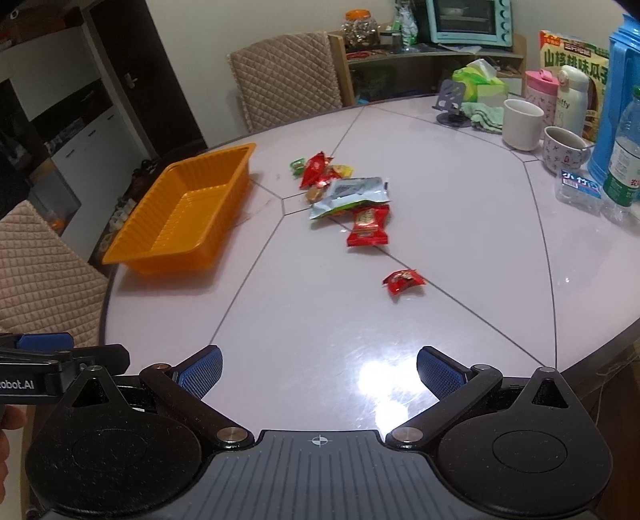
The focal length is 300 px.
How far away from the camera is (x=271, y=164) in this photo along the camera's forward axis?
1.873 ft

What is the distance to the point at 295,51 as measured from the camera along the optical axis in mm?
984

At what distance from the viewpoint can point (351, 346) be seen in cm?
29.7

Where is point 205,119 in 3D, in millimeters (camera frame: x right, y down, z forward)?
(-619, -841, 1358)

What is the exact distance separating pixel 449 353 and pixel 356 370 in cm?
9.3

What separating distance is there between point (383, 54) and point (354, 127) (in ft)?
2.076

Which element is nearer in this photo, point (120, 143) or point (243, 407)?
point (243, 407)

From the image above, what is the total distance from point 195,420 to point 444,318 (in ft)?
0.921

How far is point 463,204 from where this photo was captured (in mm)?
389

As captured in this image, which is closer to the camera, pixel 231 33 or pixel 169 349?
pixel 169 349

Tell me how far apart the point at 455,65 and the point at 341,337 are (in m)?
1.388

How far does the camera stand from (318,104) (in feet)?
3.812

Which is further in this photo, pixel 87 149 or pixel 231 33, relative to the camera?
pixel 87 149

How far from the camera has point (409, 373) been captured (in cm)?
26.6

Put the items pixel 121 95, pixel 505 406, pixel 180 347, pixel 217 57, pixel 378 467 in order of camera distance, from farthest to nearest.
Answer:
pixel 121 95 > pixel 217 57 > pixel 180 347 > pixel 505 406 > pixel 378 467

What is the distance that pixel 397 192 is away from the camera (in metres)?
0.432

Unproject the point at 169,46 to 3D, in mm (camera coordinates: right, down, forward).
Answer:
(-739, -1123, 988)

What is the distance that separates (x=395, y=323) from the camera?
11.91 inches

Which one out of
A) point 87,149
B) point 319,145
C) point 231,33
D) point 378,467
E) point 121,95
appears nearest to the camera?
point 378,467

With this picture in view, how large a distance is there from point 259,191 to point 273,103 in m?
0.872

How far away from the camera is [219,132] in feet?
4.701

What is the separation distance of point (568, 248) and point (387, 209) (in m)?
0.264

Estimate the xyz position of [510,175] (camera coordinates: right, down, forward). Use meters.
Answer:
(0.319, -0.169, 0.409)
